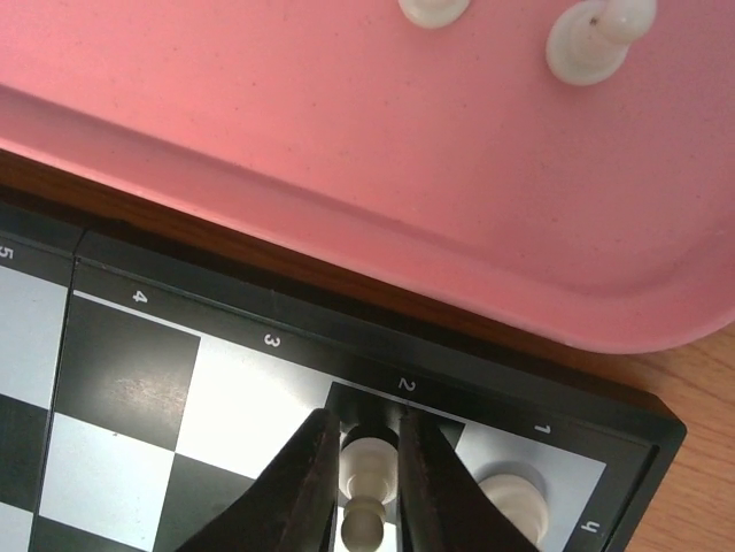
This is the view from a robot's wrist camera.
distance camera to the surface at column 495, row 85 = 97 millimeters
measured depth of the surface at column 629, row 375 = 112 millimeters
camera range to the surface at column 57, row 462 = 113 millimeters
range the surface at column 373, row 498 to the surface at column 629, row 375 = 71 millimeters
viewer distance to the surface at column 373, row 498 = 91 millimeters
dist the surface at column 459, row 24 to the surface at column 495, row 85 = 15 millimeters
